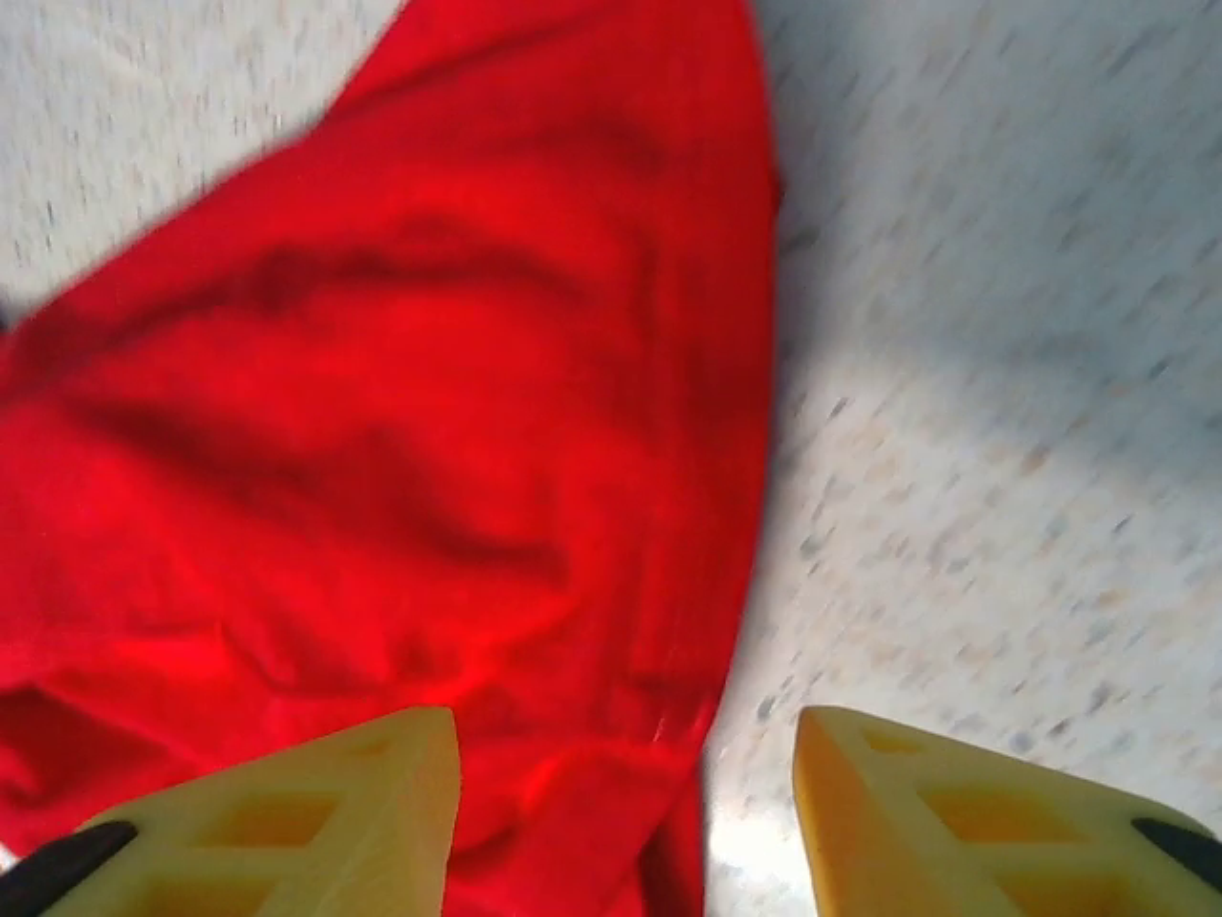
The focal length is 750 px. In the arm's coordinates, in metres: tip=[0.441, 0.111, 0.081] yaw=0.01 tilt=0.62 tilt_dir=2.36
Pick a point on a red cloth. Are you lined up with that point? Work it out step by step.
Red cloth: pixel (396, 430)
Going straight down, the gripper lands at: (771, 623)
Error right in the picture ≈ -0.071 m
Error up in the picture ≈ 0.041 m
Picture right, in the arm's axes = (cos(yaw), sin(yaw)) = (cos(0.01), sin(0.01)) = (1.000, 0.010)
Picture up, in the arm's axes = (-sin(yaw), cos(yaw)) = (-0.010, 1.000)
Move = error right × picture right + error up × picture up = -0.071 × (1.000, 0.010) + 0.041 × (-0.010, 1.000) = (-0.071, 0.040) m
New position = tip + move = (0.441, 0.111) + (-0.071, 0.040) = (0.370, 0.151) m
Distance to move = √((-0.071)² + 0.040²) = 0.081 m
Lined up (within 0.02 m)? 0.081 ≥ 0.02, so no
